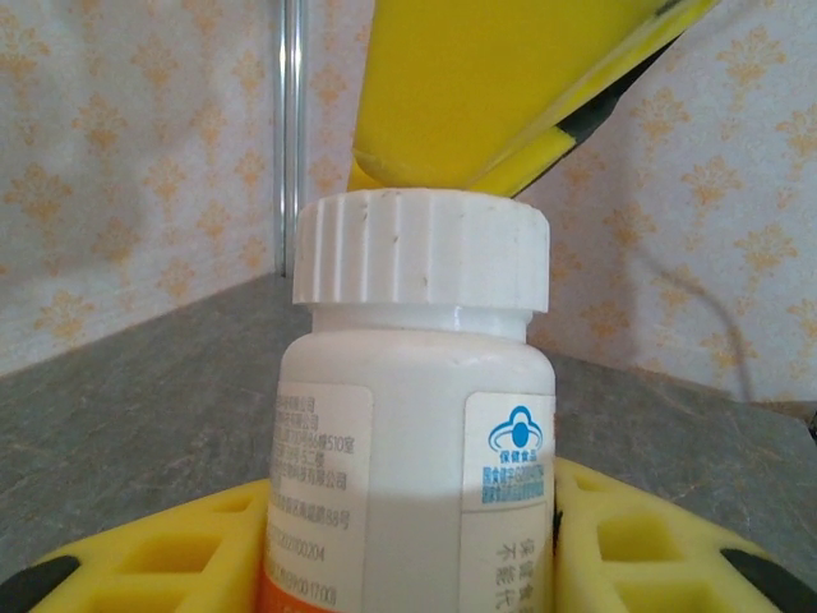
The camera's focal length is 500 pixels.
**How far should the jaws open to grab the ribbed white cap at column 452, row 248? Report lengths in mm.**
15

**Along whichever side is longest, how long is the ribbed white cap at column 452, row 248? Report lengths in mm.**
38

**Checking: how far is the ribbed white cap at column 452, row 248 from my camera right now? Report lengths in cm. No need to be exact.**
7

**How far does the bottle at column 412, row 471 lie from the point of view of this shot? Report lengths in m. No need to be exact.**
0.06

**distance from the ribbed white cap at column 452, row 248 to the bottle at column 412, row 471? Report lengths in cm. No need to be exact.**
3

